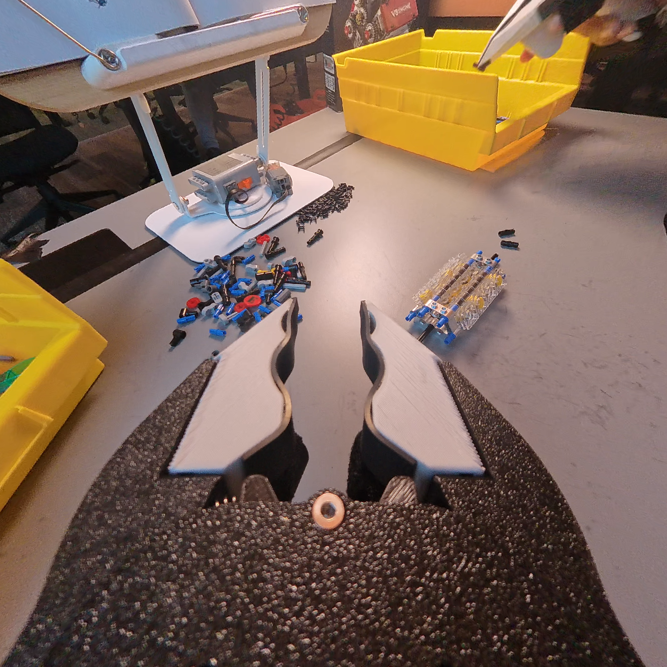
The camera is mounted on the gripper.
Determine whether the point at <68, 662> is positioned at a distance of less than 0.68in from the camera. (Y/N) N
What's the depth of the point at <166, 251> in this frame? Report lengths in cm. 33.4
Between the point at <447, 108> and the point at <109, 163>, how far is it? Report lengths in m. 3.008
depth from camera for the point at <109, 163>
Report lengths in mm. 2312
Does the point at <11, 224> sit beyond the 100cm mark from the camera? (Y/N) Y
